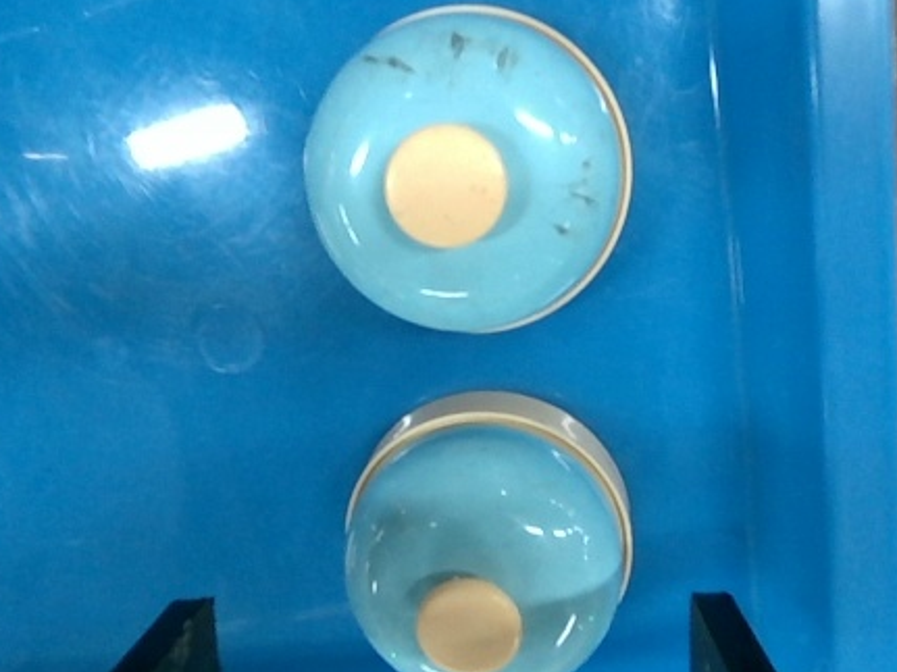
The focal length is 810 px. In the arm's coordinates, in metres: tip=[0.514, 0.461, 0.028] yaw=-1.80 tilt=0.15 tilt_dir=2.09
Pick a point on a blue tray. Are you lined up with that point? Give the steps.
Blue tray: pixel (44, 336)
Spot straight below the gripper: (453, 610)
Error right in the image ≈ -0.101 m
Error up in the image ≈ 0.049 m
Image right, in the arm's axes = (cos(yaw), sin(yaw)) = (cos(-1.80), sin(-1.80)) = (-0.227, -0.974)
Image up, in the arm's axes = (-sin(yaw), cos(yaw)) = (0.974, -0.227)
Move = error right × image right + error up × image up = -0.101 × (-0.227, -0.974) + 0.049 × (0.974, -0.227) = (0.071, 0.087) m
New position = tip + move = (0.514, 0.461) + (0.071, 0.087) = (0.585, 0.548) m
Distance to move = √(0.071² + 0.087²) = 0.112 m
Lined up (within 0.02 m)? 0.112 ≥ 0.02, so no
